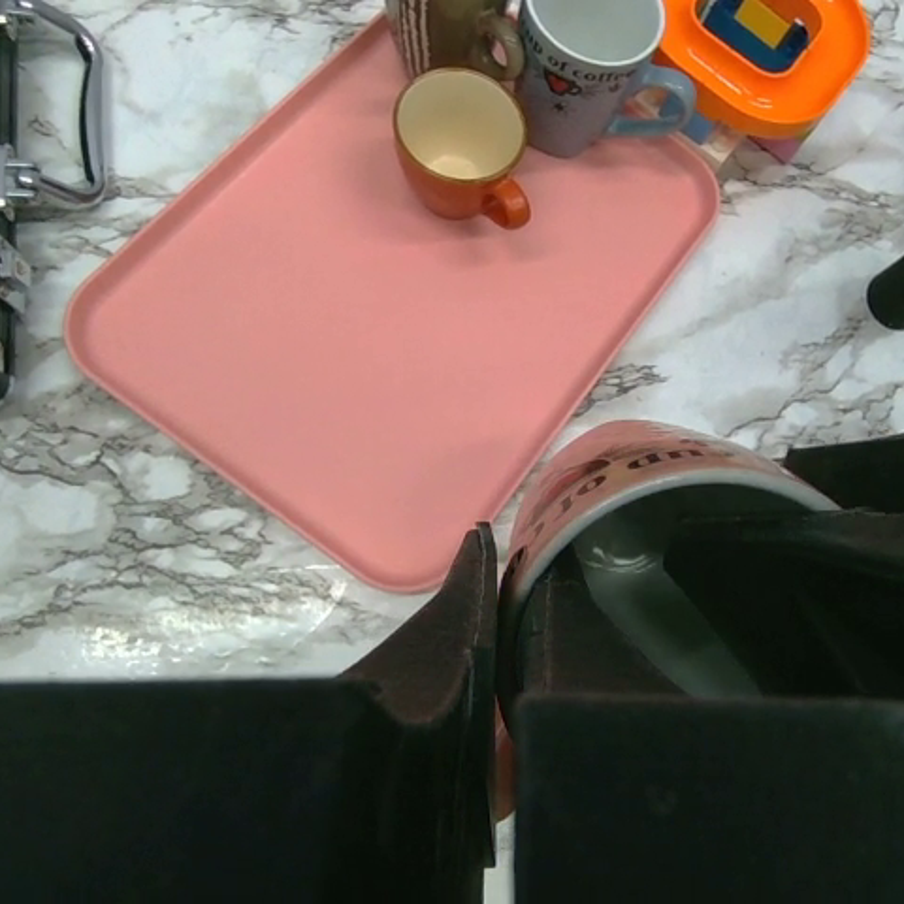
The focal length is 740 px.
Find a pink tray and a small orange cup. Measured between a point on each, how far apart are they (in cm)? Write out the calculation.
Pink tray: pixel (371, 358), depth ≈ 37.4 cm
Small orange cup: pixel (460, 127), depth ≈ 35.5 cm
Offset in the image plane ≈ 11.9 cm
Depth offset = 37.4 − 35.5 = 1.9 cm
Distance = √(offset in the image plane² + depth offset²) = √(11.9² + 1.9²) = 12.1 cm
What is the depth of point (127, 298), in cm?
35.4
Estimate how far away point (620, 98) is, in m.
0.374
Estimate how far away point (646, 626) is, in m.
0.171
